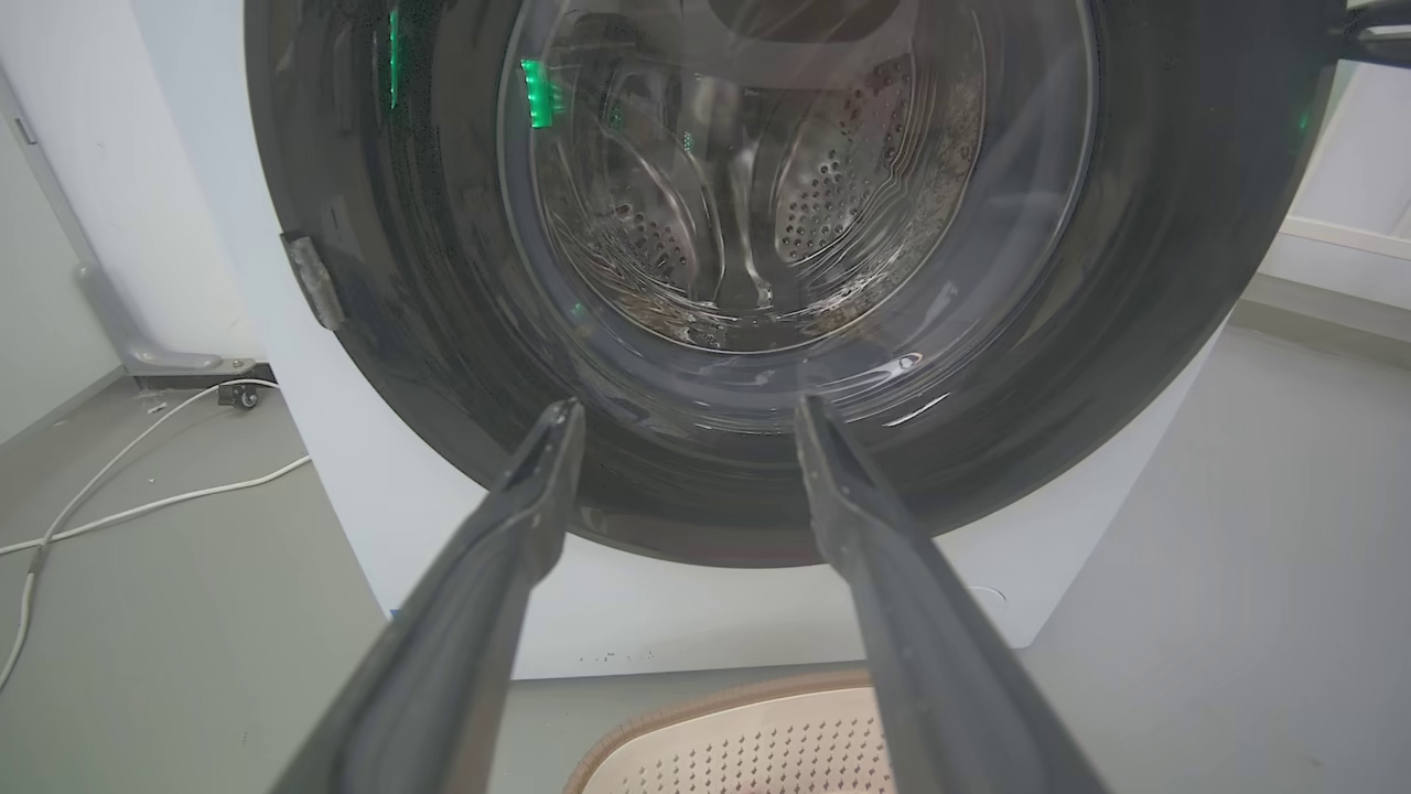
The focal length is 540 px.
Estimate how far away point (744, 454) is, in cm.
35.7
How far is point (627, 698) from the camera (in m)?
0.521
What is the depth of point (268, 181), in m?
0.240
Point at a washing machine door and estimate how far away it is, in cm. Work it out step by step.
Position in the image: (1158, 276)
Endpoints: (300, 283), (1247, 283)
Apparent span = 1247 - 300 = 947 px
Physical span ≈ 48.8 cm
Distance from the camera = focal length · physical span / apparent span = 540 · 48.8 / 947 = 27.8 cm
